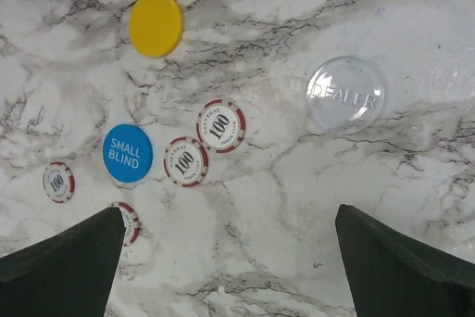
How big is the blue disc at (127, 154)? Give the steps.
Real span ≈ 5.0 cm
Edges: (127, 124), (127, 183)
Span in the image = 183 - 124 = 59 px
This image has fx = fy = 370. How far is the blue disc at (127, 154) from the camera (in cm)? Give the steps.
Depth = focal length * real span / span in the image = 370 * 5.0 / 59 = 31.4 cm
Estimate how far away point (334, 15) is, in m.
0.237
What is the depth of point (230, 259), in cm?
28.7
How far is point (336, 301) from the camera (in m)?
0.257
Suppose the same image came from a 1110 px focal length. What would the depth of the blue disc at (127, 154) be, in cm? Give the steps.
Depth = focal length * real span / span in the image = 1110 * 5.0 / 59 = 94.1 cm
